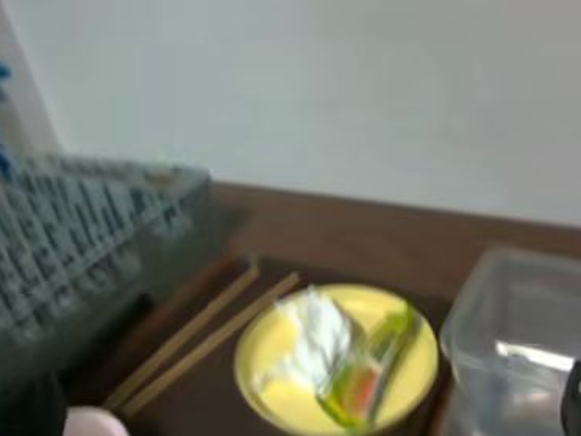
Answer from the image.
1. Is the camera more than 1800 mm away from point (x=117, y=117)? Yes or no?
no
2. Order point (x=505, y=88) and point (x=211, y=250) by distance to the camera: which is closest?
point (x=505, y=88)
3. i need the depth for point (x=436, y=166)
approximately 663 mm
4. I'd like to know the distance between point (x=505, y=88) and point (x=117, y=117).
approximately 691 mm
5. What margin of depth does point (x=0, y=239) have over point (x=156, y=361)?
approximately 261 mm
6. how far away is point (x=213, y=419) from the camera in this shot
approximately 445 mm
